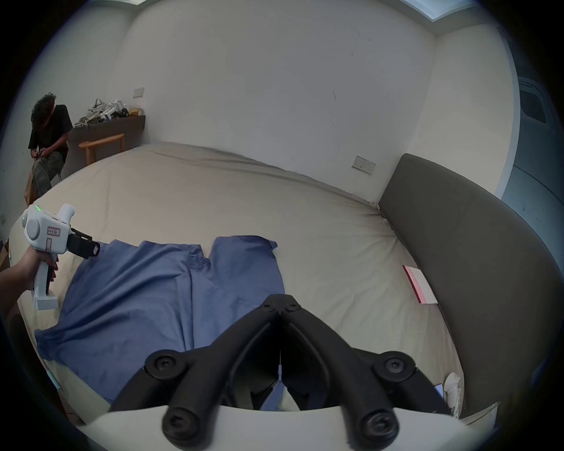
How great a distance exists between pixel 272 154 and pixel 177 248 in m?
1.001

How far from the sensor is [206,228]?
0.469m

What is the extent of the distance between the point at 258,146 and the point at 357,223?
87.0cm

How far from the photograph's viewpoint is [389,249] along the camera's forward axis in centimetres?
70.0

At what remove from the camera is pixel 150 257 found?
312 mm

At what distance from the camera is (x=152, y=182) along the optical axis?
0.578 meters

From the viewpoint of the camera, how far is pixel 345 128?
38.87 inches

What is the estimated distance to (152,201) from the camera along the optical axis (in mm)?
482

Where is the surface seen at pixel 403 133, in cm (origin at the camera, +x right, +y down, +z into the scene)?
(91.5, -69.5, 91.0)

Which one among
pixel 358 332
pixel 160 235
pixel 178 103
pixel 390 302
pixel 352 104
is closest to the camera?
pixel 358 332

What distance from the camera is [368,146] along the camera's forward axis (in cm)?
102.4

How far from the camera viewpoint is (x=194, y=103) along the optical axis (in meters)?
0.961

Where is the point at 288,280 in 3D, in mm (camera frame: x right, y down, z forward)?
(16, 138, 407)

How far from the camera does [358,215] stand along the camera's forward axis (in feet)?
3.018

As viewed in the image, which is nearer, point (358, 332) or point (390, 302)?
point (358, 332)

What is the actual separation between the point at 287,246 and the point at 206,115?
1212 millimetres

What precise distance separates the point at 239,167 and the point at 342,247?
0.771 m

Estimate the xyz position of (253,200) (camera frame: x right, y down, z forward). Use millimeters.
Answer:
(-121, -108, 688)

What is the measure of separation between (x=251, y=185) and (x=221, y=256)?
1.627 ft

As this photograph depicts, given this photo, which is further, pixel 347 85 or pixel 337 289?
pixel 347 85

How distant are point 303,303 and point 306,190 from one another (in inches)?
28.98

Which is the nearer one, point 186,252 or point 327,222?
point 186,252

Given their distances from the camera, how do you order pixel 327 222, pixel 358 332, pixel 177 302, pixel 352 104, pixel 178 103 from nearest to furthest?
1. pixel 177 302
2. pixel 358 332
3. pixel 327 222
4. pixel 352 104
5. pixel 178 103
